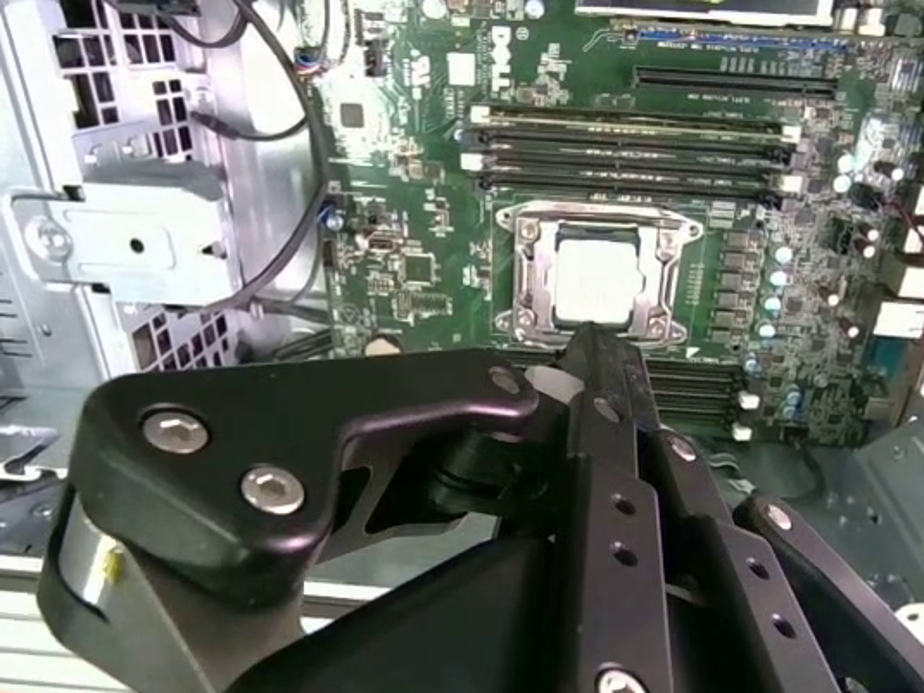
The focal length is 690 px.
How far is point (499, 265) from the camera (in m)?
0.358
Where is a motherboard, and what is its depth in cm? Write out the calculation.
Location: (669, 173)
Endpoints: (323, 222), (900, 222)
Size in the image = 900 - 323 = 577 px
Real size: about 29.0 cm
Distance from the camera = focal length * real size / size in the image = 690 * 29.0 / 577 = 34.7 cm
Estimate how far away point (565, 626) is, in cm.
7.0
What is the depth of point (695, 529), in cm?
10.2
